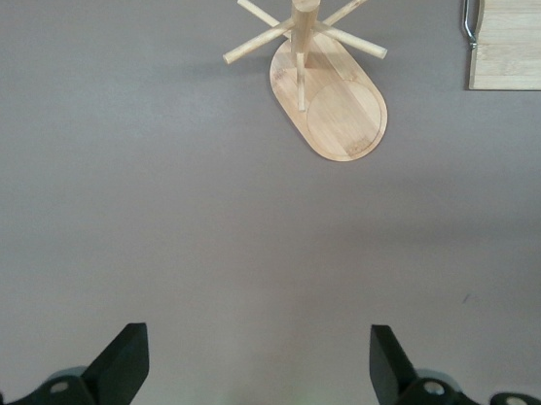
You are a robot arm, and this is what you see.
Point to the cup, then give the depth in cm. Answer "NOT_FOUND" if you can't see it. NOT_FOUND
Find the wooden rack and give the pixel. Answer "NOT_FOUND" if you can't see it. (330, 104)
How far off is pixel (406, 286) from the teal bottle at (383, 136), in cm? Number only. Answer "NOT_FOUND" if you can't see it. NOT_FOUND
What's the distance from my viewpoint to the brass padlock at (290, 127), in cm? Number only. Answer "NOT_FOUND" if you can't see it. NOT_FOUND
